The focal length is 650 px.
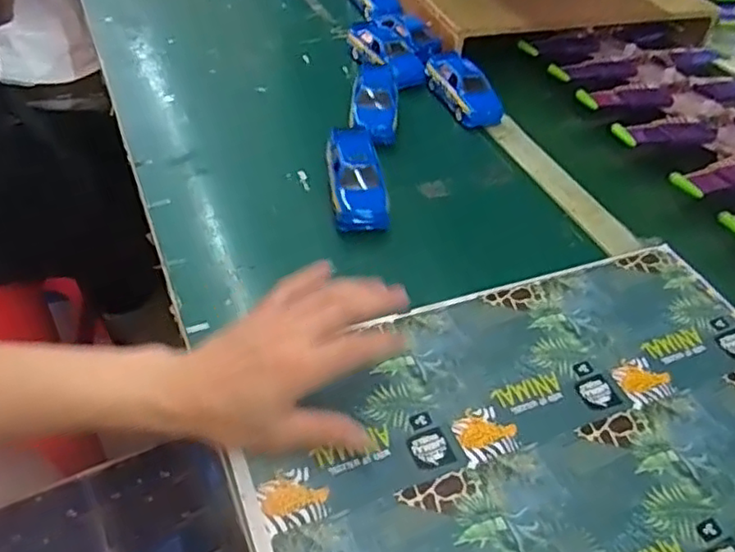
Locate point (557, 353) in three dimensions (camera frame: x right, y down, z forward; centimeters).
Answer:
(15.7, 6.4, 53.4)

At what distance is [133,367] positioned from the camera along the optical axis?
418 millimetres

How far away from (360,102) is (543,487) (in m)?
0.477

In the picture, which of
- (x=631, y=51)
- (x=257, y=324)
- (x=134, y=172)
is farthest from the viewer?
(x=631, y=51)

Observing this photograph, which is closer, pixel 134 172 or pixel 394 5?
pixel 134 172

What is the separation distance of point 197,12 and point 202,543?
785mm

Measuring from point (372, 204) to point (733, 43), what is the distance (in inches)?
31.19

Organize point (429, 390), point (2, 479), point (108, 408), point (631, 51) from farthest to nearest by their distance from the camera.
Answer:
point (2, 479) > point (631, 51) > point (429, 390) > point (108, 408)

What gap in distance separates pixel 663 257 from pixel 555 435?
0.833 feet

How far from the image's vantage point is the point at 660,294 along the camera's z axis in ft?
1.948

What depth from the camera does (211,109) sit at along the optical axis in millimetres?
764

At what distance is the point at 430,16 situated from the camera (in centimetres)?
89.0

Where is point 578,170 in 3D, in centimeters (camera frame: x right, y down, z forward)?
(27.0, -13.5, 82.6)

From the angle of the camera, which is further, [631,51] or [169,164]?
[631,51]

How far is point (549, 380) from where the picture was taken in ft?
1.682

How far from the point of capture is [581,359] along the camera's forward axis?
53.1cm

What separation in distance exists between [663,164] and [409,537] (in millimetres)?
568

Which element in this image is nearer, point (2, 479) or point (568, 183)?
point (568, 183)

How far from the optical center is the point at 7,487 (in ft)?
3.904

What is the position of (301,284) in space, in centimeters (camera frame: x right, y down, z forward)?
(-4.9, 0.6, 48.2)

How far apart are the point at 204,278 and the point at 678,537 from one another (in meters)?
0.411

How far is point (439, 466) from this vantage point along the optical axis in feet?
1.478

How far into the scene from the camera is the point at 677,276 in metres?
0.614
